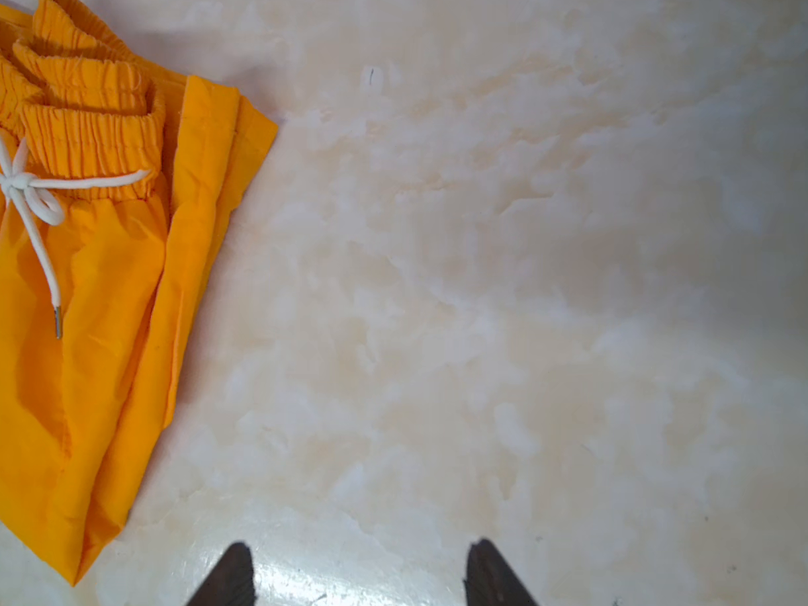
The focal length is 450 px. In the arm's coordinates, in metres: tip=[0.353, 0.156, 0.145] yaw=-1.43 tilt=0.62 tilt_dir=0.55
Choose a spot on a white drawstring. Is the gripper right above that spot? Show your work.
White drawstring: pixel (22, 184)
Spot straight below the gripper: (424, 446)
Error right in the image ≈ -0.207 m
Error up in the image ≈ 0.129 m
Image right, in the arm's axes = (cos(yaw), sin(yaw)) = (cos(-1.43), sin(-1.43)) = (0.140, -0.990)
Image up, in the arm's axes = (-sin(yaw), cos(yaw)) = (0.990, 0.140)
Move = error right · image right + error up · image up = -0.207 · (0.140, -0.990) + 0.129 · (0.990, 0.140) = (0.099, 0.223) m
Goal = tip + move = (0.353, 0.156) + (0.099, 0.223) = (0.452, 0.379) m
Distance to move = √(0.099² + 0.223²) = 0.244 m
Lined up (within 0.02 m)? 0.244 ≥ 0.02, so no
